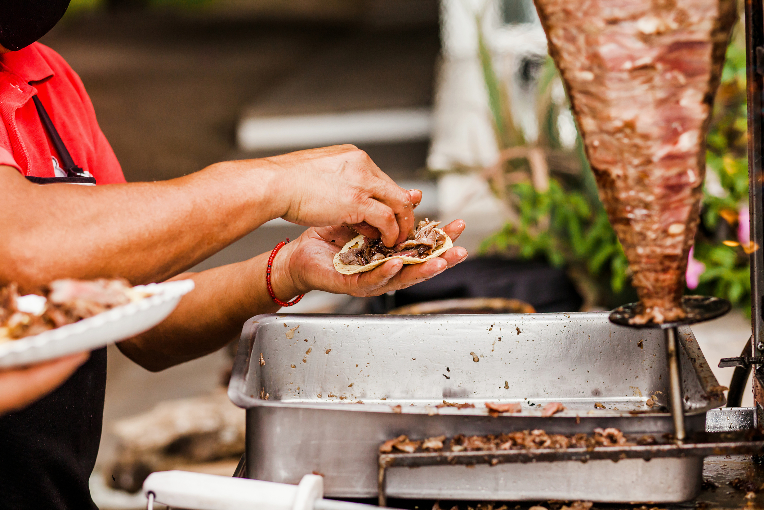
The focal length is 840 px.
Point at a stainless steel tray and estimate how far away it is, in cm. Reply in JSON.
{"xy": [461, 374], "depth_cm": 87.5}
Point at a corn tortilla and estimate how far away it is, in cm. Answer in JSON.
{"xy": [376, 262], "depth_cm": 91.5}
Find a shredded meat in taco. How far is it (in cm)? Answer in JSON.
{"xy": [404, 249], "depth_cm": 98.1}
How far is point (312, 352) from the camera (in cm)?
87.9
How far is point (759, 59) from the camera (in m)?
0.736
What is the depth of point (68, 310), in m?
0.595
